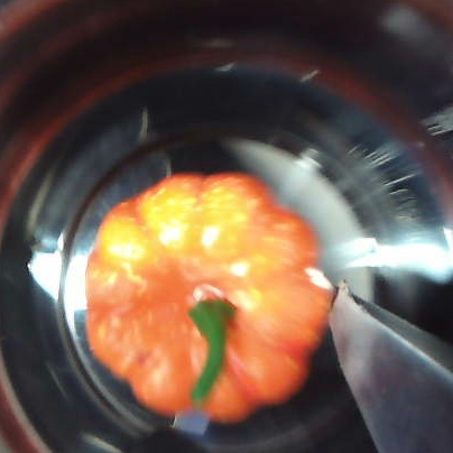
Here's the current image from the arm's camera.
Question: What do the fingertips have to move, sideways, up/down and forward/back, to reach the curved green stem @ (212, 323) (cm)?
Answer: right by 1.5cm, down by 0.7cm, forward by 0.0cm

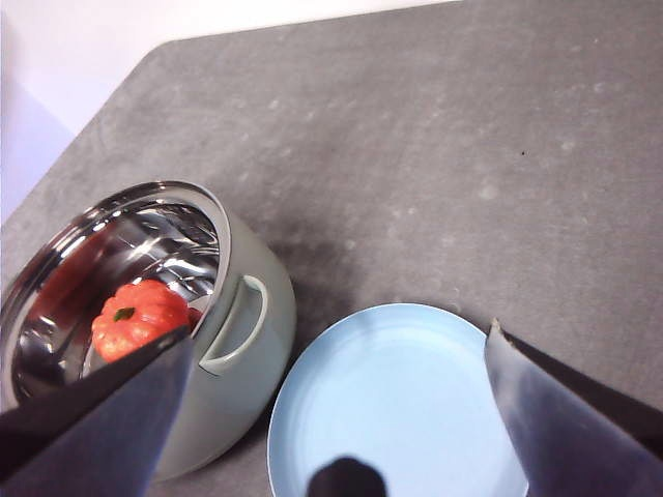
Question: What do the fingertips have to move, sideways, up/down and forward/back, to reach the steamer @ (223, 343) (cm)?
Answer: left by 8.2cm, down by 11.1cm, forward by 17.0cm

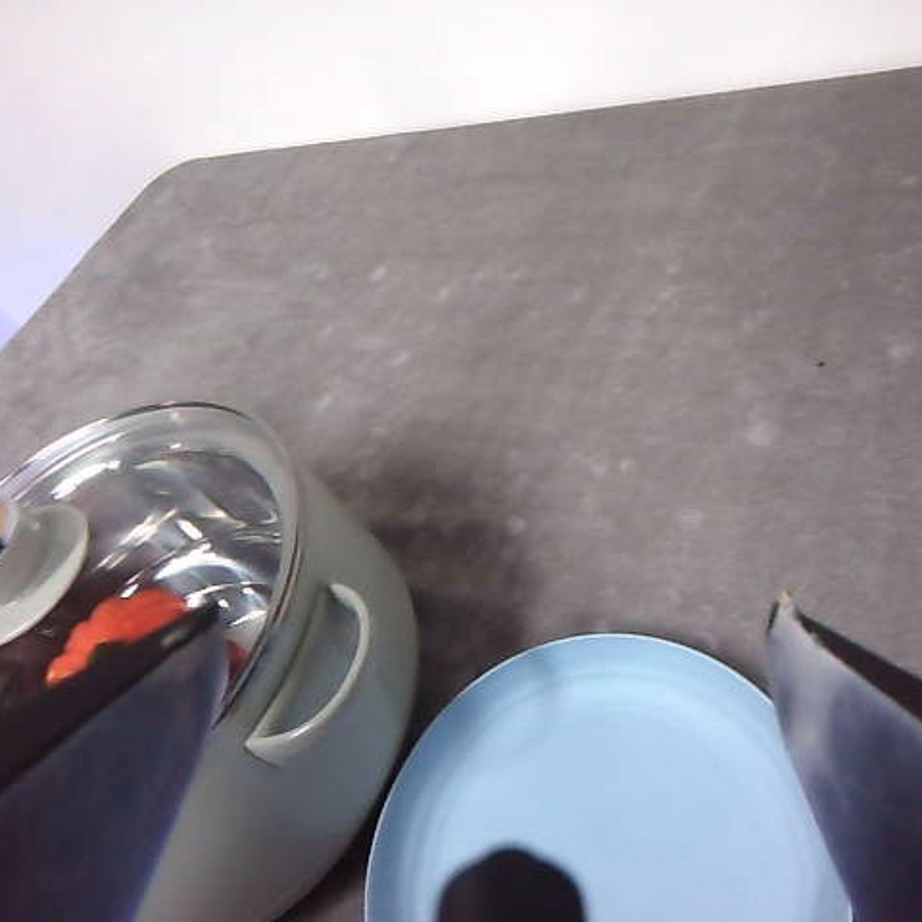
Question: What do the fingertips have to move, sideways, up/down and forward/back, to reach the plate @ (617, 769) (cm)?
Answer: right by 5.5cm, down by 20.2cm, forward by 20.1cm

